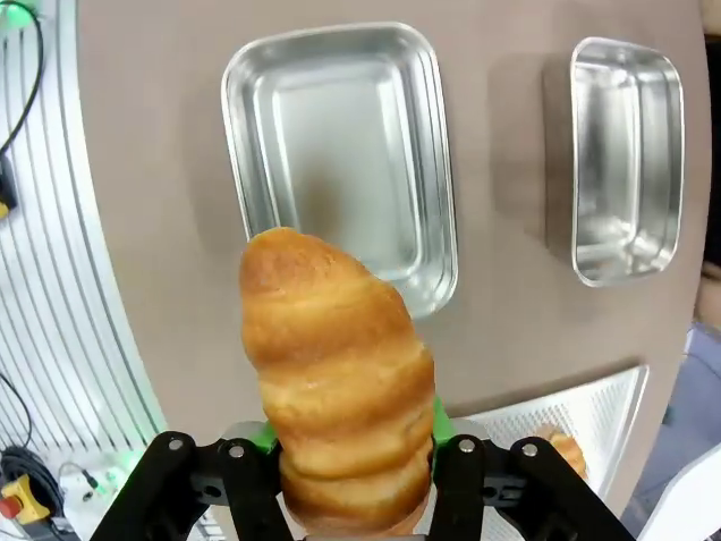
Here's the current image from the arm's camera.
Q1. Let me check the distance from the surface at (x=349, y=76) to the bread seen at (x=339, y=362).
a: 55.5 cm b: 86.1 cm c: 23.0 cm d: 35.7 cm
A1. c

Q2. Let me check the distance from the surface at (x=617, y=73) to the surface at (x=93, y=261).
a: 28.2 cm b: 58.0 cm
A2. b

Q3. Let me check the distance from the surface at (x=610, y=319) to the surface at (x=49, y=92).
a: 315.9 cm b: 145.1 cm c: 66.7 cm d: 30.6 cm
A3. c

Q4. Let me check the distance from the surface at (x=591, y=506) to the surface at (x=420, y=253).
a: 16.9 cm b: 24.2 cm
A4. b

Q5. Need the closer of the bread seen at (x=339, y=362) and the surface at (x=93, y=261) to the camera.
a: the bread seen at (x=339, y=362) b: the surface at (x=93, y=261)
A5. a

